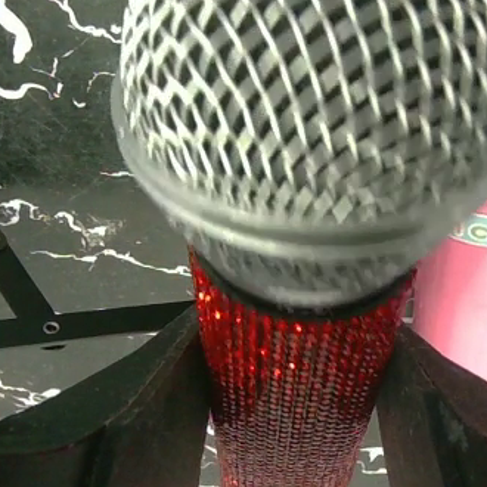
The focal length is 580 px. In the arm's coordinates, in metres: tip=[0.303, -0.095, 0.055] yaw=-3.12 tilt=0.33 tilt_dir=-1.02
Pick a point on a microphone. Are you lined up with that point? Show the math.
Microphone: at (316, 90)
Where the gripper would land: (293, 320)
Error right in the picture ≈ 0.011 m
Error up in the picture ≈ 0.075 m
Picture right, in the arm's axes = (cos(yaw), sin(yaw)) = (cos(-3.12), sin(-3.12)) = (-1.000, -0.022)
Picture up, in the arm's axes = (-sin(yaw), cos(yaw)) = (0.022, -1.000)
Move = error right · picture right + error up · picture up = 0.011 · (-1.000, -0.022) + 0.075 · (0.022, -1.000) = (-0.009, -0.075) m
Target = tip + move = (0.303, -0.095) + (-0.009, -0.075) = (0.294, -0.170) m
Length of the move = √((-0.009)² + (-0.075)²) = 0.076 m
Lined up (within 0.02 m)? 0.076 ≥ 0.02, so no
